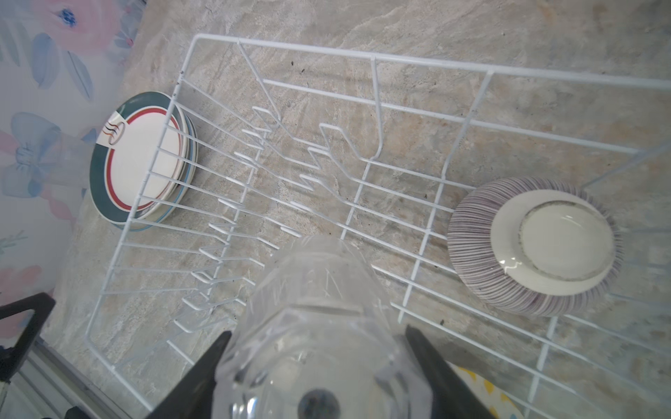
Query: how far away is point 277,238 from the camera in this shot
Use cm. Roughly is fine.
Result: 32
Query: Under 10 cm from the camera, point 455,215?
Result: no
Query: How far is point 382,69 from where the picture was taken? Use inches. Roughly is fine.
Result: 12
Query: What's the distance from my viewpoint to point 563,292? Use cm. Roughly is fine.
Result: 16
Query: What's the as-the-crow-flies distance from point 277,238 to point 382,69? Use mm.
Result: 250
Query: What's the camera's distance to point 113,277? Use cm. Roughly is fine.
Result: 41
